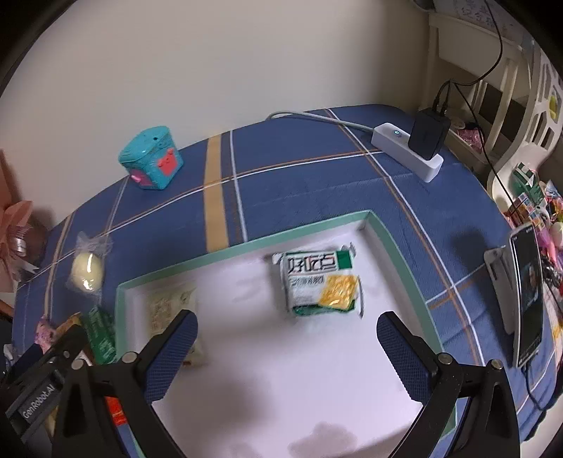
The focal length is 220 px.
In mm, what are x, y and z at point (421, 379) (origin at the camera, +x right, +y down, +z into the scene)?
(51, 49, 58)

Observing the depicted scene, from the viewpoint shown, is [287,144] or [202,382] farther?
[287,144]

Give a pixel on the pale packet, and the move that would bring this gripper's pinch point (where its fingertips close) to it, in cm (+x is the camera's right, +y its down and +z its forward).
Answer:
(169,306), offset (-11.5, 2.0, 5.5)

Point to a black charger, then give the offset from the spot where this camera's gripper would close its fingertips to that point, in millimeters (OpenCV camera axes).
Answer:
[429,134], offset (188, -186, 78)

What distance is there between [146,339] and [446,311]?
0.32m

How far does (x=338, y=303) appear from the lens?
0.17m

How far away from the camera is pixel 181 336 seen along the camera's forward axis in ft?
0.27

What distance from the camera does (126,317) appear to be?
0.609 feet

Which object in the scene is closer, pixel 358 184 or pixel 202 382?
pixel 202 382

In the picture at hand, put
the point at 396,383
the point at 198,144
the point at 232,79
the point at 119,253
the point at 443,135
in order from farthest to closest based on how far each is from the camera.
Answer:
the point at 198,144 > the point at 232,79 > the point at 119,253 > the point at 443,135 > the point at 396,383

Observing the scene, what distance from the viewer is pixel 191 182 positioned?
29.4cm

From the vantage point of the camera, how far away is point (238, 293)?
20.5cm

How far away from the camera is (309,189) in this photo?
0.26 m

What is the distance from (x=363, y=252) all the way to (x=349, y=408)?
153mm

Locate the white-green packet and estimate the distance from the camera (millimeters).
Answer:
(320, 285), 172 millimeters

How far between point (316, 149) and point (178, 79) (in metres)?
0.27

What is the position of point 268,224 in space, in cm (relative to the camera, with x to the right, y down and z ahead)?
(-1.9, -2.6, 23.9)

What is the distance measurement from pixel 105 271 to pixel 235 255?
0.22 metres

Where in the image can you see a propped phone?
[524, 292]

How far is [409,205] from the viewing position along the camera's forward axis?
0.775 ft

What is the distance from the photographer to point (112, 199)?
1.055 feet
